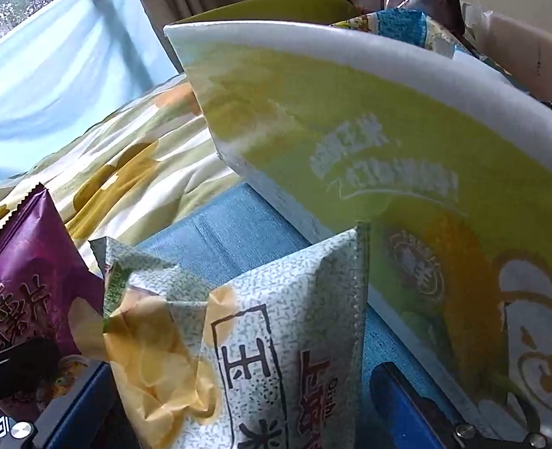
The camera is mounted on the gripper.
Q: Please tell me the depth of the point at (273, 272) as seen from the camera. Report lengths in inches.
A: 3.2 inches
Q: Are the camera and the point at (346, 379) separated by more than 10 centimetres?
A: no
